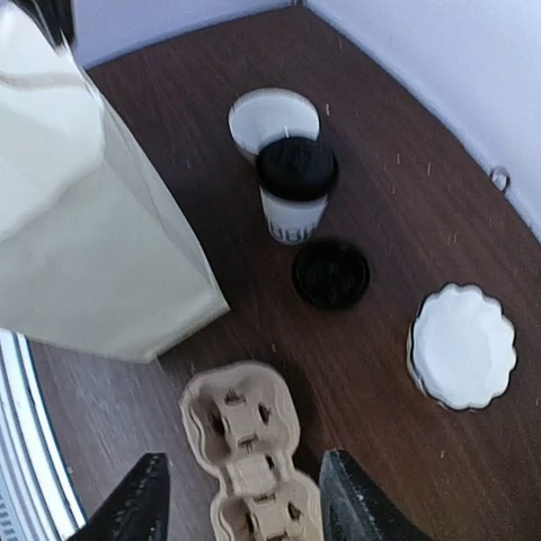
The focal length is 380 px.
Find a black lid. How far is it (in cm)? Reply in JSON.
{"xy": [296, 168], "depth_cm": 36.3}
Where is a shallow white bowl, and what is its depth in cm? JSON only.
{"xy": [267, 115], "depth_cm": 51.1}
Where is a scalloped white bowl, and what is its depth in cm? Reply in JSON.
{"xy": [462, 354], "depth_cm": 38.2}
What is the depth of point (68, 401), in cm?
39.5
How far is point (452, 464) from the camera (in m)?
0.341
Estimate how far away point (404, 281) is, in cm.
43.7
